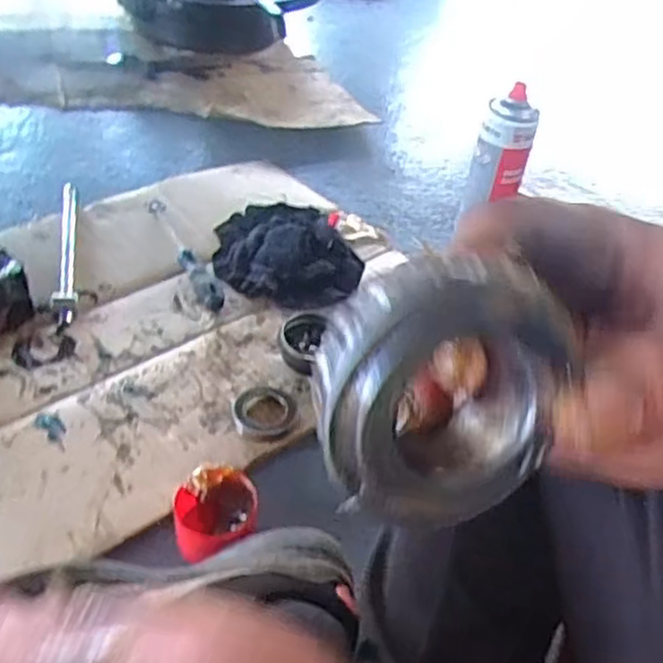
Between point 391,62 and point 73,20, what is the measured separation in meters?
0.63

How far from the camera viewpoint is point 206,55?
130.0 cm

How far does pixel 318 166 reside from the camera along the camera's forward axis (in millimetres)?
1057

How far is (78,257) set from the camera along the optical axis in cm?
80.8

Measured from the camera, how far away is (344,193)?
1.02 meters

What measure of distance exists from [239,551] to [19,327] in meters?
0.38

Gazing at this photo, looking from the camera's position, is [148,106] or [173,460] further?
[148,106]

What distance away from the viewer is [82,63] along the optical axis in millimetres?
1222

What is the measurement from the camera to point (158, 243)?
861 millimetres

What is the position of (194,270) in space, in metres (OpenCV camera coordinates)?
(-0.156, -0.070, 0.809)

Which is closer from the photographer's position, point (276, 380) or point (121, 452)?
point (121, 452)

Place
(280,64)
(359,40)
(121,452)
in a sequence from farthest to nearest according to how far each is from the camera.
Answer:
1. (359,40)
2. (280,64)
3. (121,452)

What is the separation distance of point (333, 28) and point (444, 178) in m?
0.61

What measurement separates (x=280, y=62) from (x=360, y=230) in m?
0.56

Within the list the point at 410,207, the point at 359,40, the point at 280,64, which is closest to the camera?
the point at 410,207

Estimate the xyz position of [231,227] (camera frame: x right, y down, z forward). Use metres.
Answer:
(-0.126, -0.132, 0.898)

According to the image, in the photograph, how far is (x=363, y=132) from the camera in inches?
43.13

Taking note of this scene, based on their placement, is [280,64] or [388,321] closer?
[388,321]

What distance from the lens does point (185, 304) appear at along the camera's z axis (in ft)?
2.60

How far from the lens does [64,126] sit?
1.06 metres

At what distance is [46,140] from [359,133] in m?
0.46

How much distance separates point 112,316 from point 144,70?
63.3 cm

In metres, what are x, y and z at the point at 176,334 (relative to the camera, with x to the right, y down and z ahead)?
(-0.165, 0.003, 0.757)
